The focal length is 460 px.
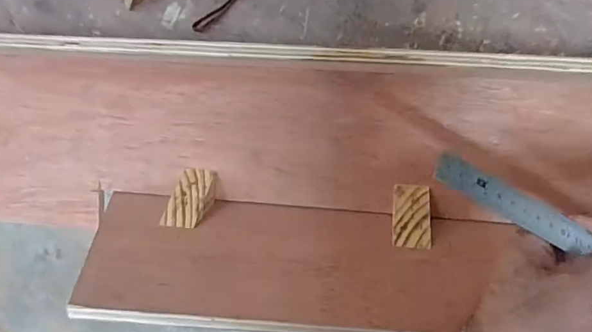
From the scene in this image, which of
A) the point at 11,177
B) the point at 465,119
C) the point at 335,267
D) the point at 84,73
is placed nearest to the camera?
the point at 335,267

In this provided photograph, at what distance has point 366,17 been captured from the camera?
49.3 centimetres

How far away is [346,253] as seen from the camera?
451 millimetres

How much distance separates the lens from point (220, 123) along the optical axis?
0.53 m

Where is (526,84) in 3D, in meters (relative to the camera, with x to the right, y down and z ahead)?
(0.239, -0.084, 0.452)

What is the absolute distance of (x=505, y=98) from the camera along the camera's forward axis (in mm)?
463

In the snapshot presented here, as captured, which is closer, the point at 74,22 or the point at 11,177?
the point at 74,22

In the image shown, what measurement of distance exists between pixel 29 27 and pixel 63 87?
3.51 inches

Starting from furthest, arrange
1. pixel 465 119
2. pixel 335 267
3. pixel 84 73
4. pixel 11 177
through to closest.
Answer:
pixel 11 177
pixel 84 73
pixel 465 119
pixel 335 267

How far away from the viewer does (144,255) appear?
448 millimetres

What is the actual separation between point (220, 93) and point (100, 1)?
0.18 m

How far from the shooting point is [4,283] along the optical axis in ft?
4.92

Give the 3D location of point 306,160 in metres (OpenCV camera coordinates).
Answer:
(0.014, -0.008, 0.522)

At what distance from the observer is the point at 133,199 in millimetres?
542

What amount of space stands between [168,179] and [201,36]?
17.0cm

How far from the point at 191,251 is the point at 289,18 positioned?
27.0cm

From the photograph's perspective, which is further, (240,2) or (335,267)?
(240,2)

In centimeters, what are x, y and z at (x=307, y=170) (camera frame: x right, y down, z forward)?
(1.5, 0.4, 52.4)

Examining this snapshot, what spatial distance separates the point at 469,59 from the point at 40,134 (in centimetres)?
49.7

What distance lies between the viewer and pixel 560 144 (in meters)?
0.46

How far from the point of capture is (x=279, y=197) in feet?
1.76

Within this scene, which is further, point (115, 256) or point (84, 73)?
point (84, 73)

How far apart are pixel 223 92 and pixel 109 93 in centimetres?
13.5
